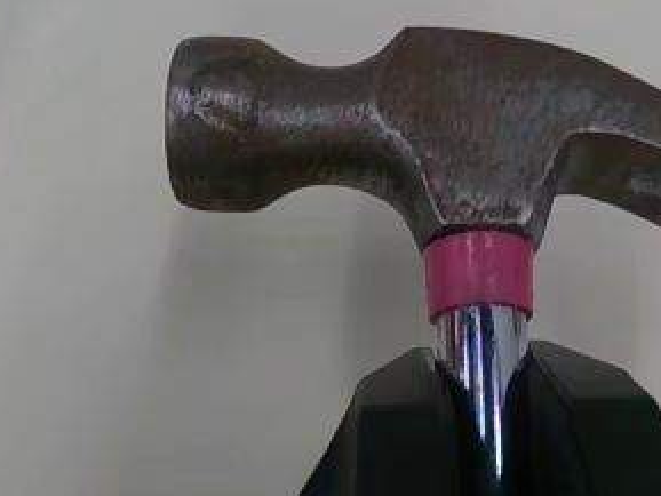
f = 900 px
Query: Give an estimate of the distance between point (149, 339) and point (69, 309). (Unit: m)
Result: 0.014 m
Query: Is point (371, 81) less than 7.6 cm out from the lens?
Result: no
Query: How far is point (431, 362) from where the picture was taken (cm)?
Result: 9.2 cm
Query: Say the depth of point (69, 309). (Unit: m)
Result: 0.146 m
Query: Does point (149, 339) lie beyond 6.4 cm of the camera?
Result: yes
